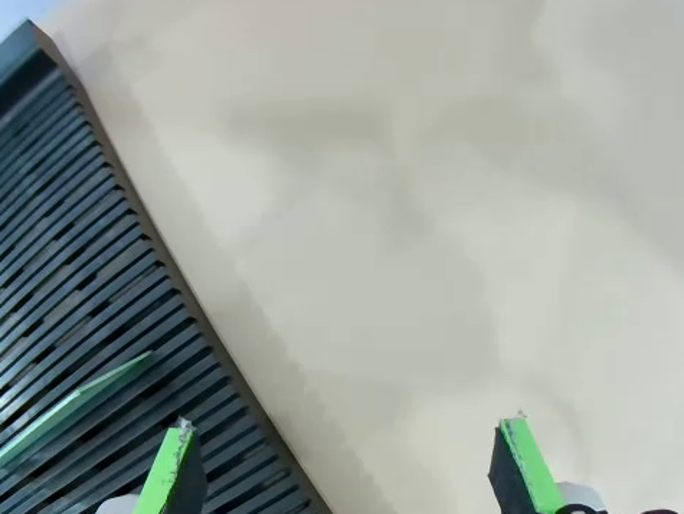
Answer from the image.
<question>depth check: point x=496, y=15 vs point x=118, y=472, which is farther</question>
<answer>point x=496, y=15</answer>
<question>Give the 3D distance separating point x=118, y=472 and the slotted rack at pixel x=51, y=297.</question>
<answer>9.6 cm</answer>
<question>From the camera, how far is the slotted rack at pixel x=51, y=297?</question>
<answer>24.1 cm</answer>
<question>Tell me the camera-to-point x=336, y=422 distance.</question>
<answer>23.5 cm</answer>
